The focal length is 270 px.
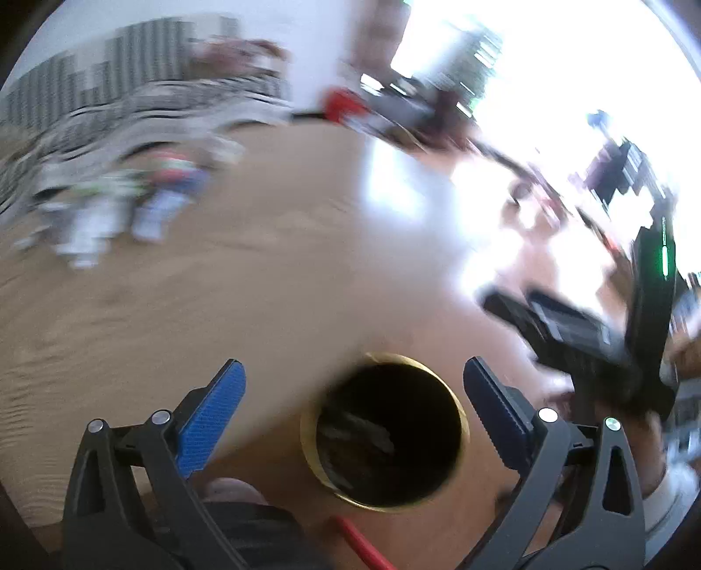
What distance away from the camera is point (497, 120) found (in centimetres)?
235.0

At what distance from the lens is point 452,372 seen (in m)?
0.811

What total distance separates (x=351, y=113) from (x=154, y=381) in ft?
7.904

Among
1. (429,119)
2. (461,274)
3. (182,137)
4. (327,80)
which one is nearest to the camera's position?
(461,274)

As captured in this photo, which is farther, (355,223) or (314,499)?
(314,499)

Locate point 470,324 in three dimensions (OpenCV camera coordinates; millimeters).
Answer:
(455, 155, 955)

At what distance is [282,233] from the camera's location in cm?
28.3

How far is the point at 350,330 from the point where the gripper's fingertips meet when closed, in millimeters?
90

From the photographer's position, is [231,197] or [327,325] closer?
[327,325]

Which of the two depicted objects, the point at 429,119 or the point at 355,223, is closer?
the point at 355,223

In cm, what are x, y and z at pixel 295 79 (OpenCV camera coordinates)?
(-43.1, -157.2, 160.2)

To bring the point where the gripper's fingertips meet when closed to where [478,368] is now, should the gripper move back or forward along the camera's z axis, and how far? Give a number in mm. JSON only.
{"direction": "back", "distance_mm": 38}

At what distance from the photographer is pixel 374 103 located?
90.54 inches

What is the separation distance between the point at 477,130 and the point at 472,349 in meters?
2.569

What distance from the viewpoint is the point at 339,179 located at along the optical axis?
39.6cm

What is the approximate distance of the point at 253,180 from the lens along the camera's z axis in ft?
1.143

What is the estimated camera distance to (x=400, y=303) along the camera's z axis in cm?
25.0

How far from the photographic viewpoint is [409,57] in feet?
6.531

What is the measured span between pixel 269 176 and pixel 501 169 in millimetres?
3013

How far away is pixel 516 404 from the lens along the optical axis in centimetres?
6.9

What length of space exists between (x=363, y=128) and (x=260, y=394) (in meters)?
2.431

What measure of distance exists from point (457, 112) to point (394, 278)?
248.6 centimetres

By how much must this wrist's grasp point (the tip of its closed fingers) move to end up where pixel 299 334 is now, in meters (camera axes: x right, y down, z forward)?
(-0.041, 0.005, 0.078)

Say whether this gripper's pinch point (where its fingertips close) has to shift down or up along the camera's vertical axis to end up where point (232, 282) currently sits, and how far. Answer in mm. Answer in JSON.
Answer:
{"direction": "up", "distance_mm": 37}

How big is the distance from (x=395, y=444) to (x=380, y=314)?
428mm

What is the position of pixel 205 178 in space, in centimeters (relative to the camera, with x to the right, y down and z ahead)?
(-21.7, -15.7, 33.5)

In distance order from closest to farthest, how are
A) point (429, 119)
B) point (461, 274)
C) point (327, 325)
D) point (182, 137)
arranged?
point (327, 325)
point (461, 274)
point (182, 137)
point (429, 119)
